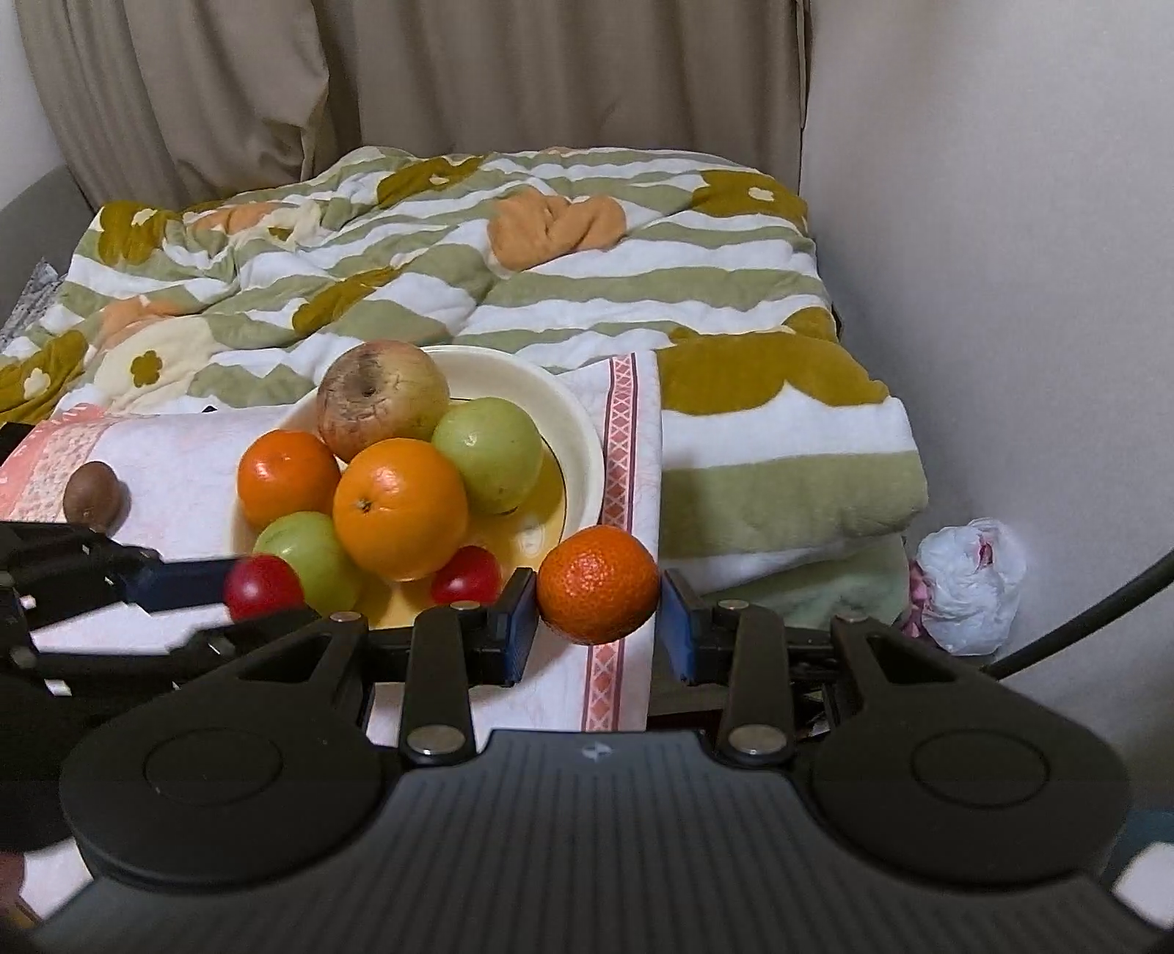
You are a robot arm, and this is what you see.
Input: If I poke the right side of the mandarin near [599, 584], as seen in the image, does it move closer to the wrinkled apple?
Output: yes
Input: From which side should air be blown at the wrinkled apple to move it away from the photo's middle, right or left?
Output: right
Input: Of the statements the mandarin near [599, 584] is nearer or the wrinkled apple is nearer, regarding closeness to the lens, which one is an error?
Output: the wrinkled apple is nearer
